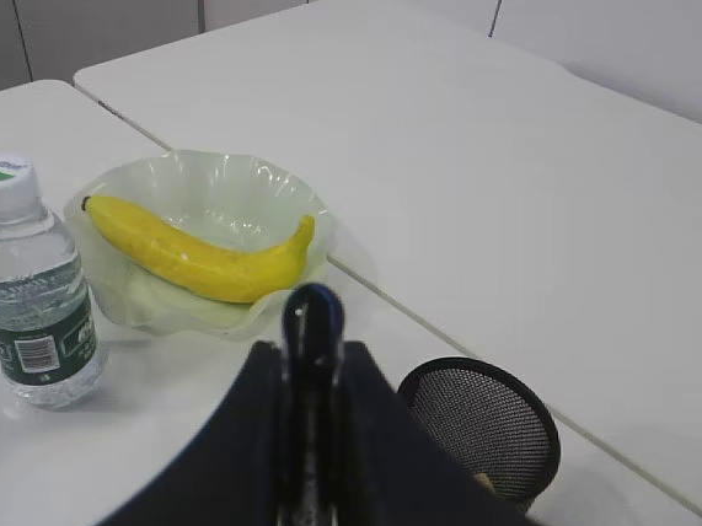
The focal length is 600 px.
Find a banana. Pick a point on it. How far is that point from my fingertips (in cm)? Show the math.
Where the fingertips would meet: pixel (305, 358), depth: about 12.1 cm
Banana: pixel (216, 273), depth: about 47.3 cm
Forward = object depth - fingertip depth = 47.3 - 12.1 = 35.2 cm
Right of the fingertips: about -7.3 cm
Down from the fingertips: about 0.7 cm
Straight-line distance = sqrt(forward^2 + right^2 + down^2) = sqrt(35.2^2 + (-7.3)^2 + 0.7^2) = 36.0 cm
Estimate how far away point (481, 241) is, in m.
0.586
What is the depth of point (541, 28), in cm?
94.0
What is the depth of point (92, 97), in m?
0.751
